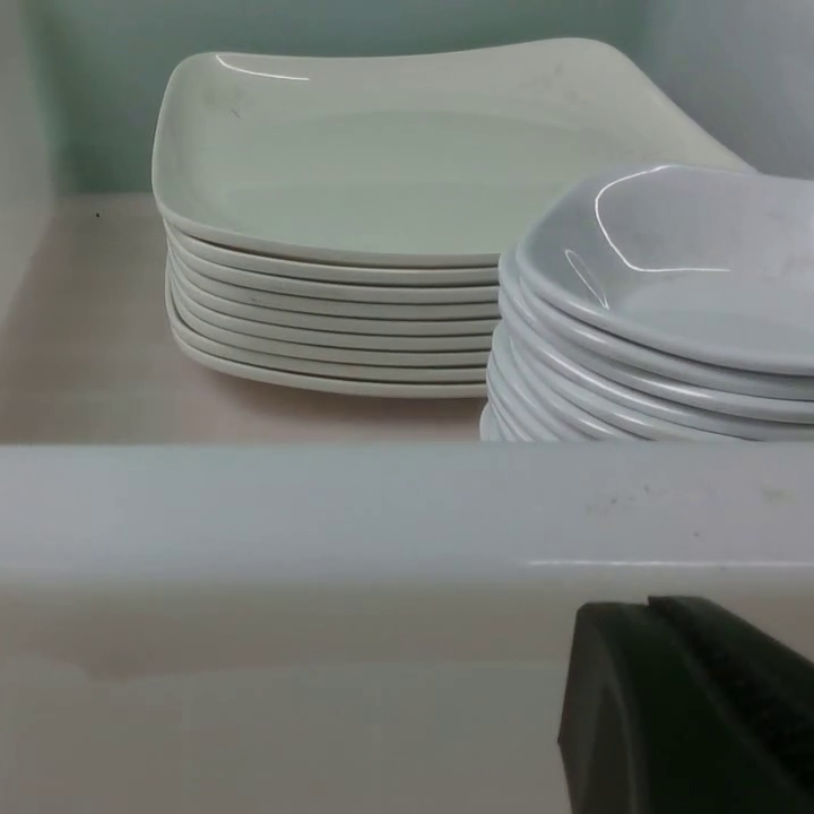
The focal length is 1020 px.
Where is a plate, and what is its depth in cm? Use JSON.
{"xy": [387, 159], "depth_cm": 50.0}
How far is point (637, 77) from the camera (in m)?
0.511
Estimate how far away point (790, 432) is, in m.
0.243
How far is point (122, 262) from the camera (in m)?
0.542
